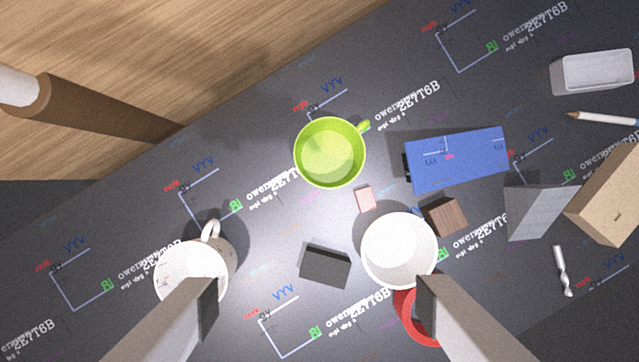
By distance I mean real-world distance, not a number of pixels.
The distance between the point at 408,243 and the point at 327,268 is 139 millimetres.
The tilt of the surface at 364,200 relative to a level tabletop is 0°.
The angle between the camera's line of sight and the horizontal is 89°.
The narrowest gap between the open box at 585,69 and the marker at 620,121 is 30 millimetres.
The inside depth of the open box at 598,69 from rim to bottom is 25 millimetres.
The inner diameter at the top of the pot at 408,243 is 102 millimetres.
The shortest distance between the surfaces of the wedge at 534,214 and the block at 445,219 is 83 millimetres.
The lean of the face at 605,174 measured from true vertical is 0°.
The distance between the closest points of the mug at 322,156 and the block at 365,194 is 24 millimetres.
